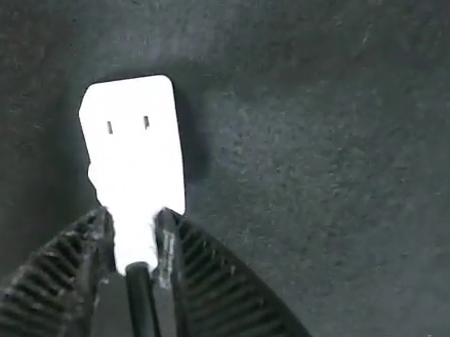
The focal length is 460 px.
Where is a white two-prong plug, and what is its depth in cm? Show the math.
Pixel: (127, 116)
Edge pixels: (123, 79), (150, 269)
Size in the image = sqrt((150 - 123)**2 + (269 - 79)**2) = 192 px
Actual size ~ 5.9 cm
Distance from the camera = focal length * actual size / size in the image = 460 * 5.9 / 192 = 14.1 cm
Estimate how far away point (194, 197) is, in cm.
18.5
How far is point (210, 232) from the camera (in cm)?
19.5
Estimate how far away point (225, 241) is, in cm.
19.7
